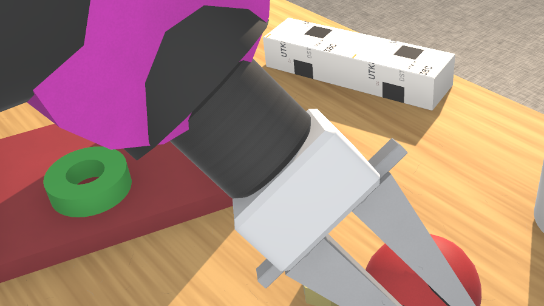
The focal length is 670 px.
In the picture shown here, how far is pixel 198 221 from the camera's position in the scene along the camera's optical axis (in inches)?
21.45

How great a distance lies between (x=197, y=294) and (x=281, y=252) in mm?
218

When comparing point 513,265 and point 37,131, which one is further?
point 37,131

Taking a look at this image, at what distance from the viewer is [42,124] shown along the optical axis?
2.235 ft

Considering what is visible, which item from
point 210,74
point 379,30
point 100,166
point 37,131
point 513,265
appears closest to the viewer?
point 210,74

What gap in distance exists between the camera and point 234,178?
282 millimetres

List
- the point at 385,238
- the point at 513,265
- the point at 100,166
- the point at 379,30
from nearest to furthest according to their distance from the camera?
the point at 385,238, the point at 513,265, the point at 100,166, the point at 379,30

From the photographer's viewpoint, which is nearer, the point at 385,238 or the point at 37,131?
the point at 385,238

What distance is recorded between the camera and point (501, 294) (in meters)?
0.458

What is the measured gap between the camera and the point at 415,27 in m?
2.235

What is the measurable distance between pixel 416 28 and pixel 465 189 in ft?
5.806

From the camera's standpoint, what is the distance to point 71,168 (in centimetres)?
56.1

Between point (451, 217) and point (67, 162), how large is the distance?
1.042 feet

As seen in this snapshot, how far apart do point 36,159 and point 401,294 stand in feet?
1.199

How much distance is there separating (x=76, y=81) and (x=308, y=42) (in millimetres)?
478

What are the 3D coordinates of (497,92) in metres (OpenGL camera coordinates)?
(0.635, 0.170, -1.891)

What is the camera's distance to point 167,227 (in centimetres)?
54.3

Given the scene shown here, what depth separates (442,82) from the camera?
636 mm

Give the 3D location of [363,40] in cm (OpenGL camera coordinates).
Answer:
(9.2, 11.3, -67.8)

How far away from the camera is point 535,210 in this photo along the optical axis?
499 mm

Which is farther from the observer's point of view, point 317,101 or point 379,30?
point 379,30

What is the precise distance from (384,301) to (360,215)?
0.151 ft

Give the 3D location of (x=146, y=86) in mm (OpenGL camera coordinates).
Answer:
(-47, 25, -250)
